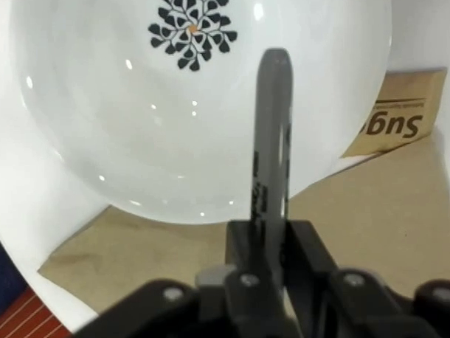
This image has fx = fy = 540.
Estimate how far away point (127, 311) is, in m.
0.114
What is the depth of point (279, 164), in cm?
16.7
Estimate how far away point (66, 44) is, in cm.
23.3
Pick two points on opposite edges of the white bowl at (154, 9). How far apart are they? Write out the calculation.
Real size ≈ 14.6 cm
Edge pixels: (17, 76), (383, 76)
Size in the image = 383 - 17 = 366 px
